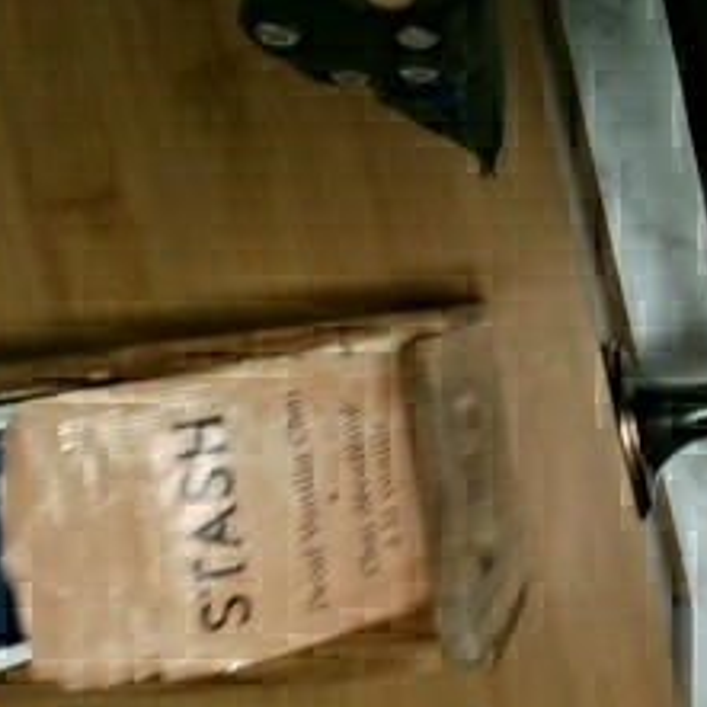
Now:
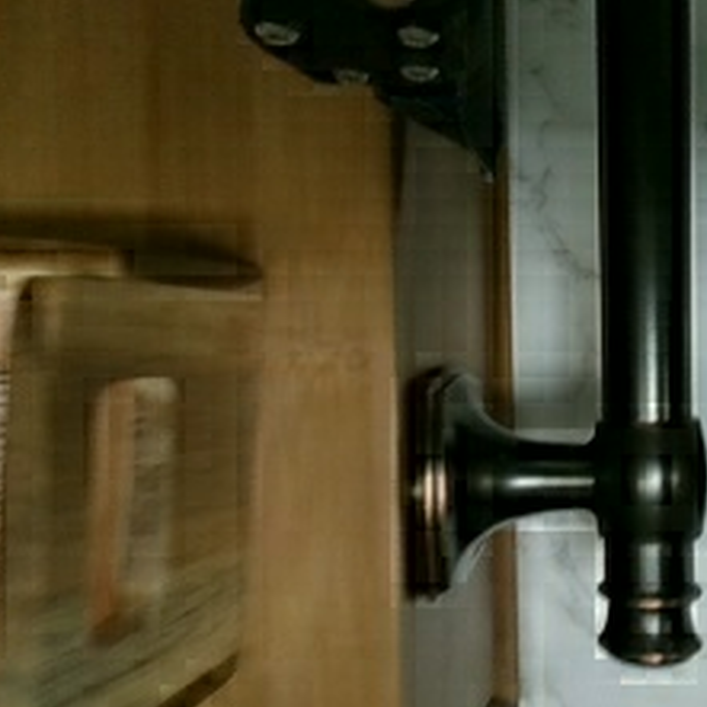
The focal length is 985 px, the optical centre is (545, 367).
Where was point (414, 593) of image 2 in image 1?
[639, 513]
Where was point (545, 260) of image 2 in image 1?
[638, 238]
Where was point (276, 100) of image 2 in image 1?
[473, 173]
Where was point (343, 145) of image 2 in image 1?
[531, 196]
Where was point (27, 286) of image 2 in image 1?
[401, 349]
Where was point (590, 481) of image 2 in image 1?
out of view
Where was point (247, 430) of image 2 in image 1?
[503, 418]
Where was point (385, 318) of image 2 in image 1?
[587, 316]
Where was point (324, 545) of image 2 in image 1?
[574, 490]
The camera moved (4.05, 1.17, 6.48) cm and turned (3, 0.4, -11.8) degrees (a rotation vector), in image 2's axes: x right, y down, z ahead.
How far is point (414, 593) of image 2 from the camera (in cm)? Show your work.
In image 1: (639, 513)
Lens distortion: small
With the camera's turn undone = (639, 513) rotated by (-3, -0.4, 11.8) degrees = (596, 581)
Parallax in x = 596 - 414 = 182 px
Pixels from centre = 596 - 545 = 51 px
Depth = (focal length * move right - pixels from centre * move ahead) / parallax = (985 * 4.05 - 51 * 6.48) / 182 = (3989.25 - 330.48) / 182 = 3658.77 / 182 = 20.1 cm
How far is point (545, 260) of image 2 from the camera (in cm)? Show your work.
In image 1: (638, 238)
Lens distortion: small
With the camera's turn undone = (638, 238) rotated by (-3, -0.4, 11.8) degrees = (650, 311)
Parallax in x = 650 - 545 = 105 px
Pixels from centre = 650 - 545 = 105 px
Depth = (focal length * move right - pixels from centre * move ahead) / parallax = (985 * 4.05 - 105 * 6.48) / 105 = (3989.25 - 680.4) / 105 = 3308.85 / 105 = 31.5 cm
